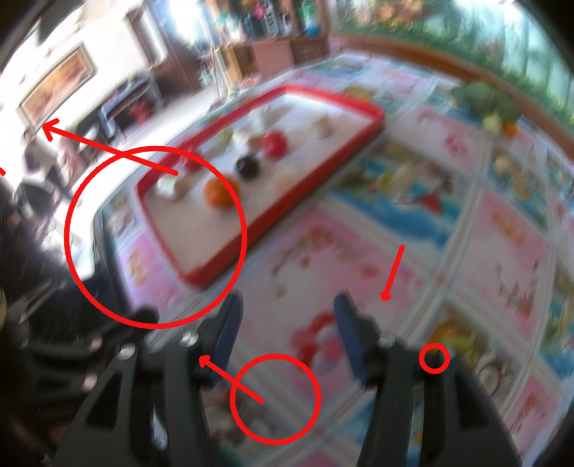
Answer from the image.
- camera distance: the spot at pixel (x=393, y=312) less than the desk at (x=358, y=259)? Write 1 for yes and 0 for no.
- 1
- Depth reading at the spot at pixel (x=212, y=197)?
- 7.9 inches
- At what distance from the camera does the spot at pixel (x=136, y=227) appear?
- 9.6 inches
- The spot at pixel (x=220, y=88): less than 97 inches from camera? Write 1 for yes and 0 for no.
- 1
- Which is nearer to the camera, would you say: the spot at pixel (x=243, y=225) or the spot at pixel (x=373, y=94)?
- the spot at pixel (x=243, y=225)
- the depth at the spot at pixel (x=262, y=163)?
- 9.6 inches
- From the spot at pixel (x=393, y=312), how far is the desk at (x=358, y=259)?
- 2.0 inches
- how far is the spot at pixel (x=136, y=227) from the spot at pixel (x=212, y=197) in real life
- 5.4 inches
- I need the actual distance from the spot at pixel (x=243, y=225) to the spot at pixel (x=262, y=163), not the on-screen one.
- 3.4 inches
